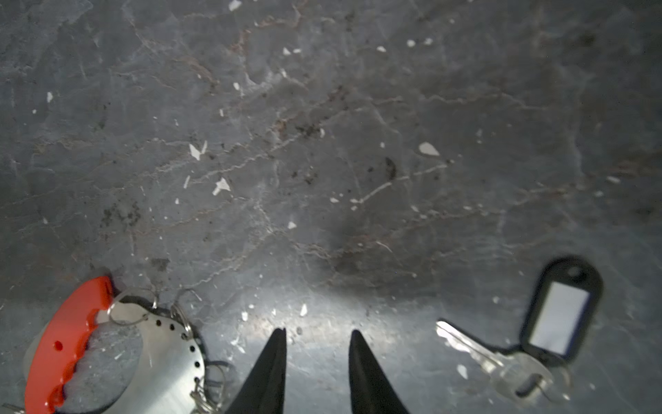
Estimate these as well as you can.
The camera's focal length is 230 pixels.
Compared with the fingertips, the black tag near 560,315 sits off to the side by 11.3 cm to the right.
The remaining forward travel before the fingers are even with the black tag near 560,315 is 1.1 cm.
